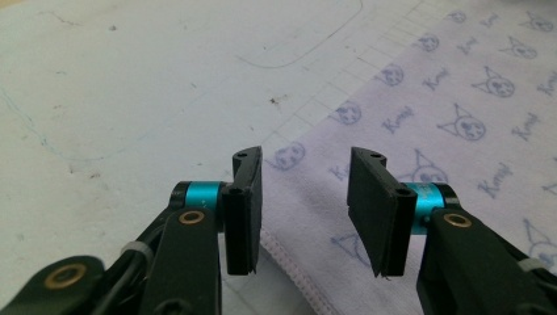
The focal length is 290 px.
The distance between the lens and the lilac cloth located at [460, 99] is 0.195 m.
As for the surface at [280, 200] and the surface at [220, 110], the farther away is the surface at [220, 110].
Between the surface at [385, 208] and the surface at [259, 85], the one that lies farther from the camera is the surface at [259, 85].
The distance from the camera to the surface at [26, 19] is 0.239 m.
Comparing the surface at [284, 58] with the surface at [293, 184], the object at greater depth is the surface at [284, 58].
